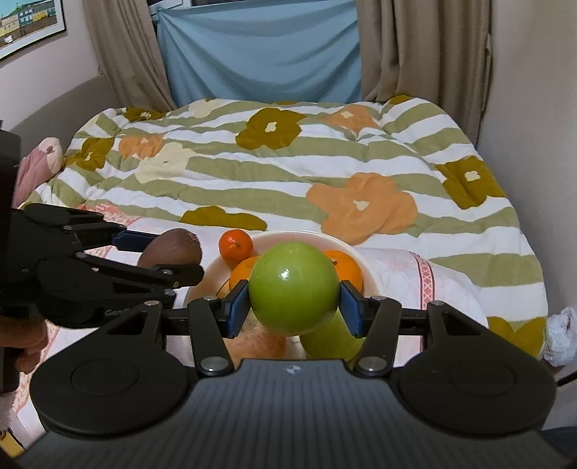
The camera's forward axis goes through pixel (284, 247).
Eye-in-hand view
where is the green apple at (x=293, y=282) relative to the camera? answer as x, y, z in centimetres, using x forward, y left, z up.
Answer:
11.8, -0.1, -2.7
